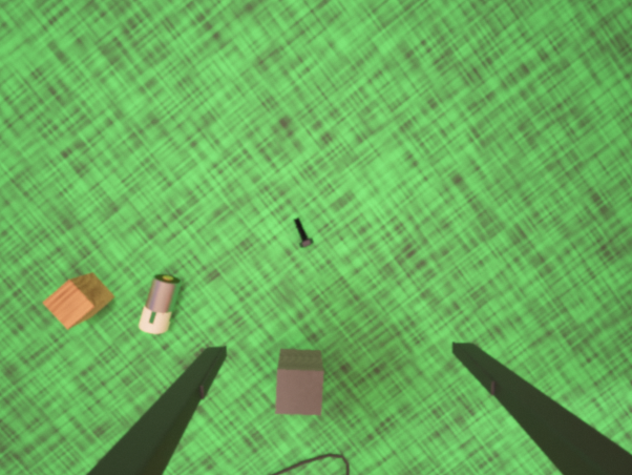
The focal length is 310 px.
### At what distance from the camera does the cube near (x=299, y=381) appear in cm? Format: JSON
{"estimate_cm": 28.3}

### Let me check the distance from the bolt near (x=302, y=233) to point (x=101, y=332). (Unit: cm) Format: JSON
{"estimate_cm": 22.6}

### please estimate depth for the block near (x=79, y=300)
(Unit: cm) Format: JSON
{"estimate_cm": 27.6}

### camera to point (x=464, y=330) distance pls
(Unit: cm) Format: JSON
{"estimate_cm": 33.0}

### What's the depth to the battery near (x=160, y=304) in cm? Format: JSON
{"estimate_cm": 28.7}

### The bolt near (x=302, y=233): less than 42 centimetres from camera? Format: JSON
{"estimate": true}

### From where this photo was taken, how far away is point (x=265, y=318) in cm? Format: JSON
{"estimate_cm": 31.9}

